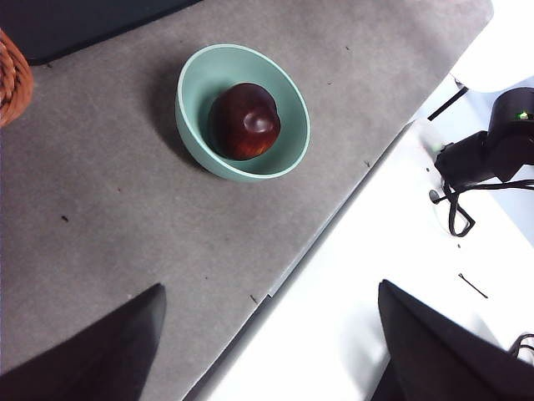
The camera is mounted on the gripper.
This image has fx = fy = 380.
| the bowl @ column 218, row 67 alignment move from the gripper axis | Left 50 mm and up 64 mm. |
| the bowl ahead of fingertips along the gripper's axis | 249 mm. |
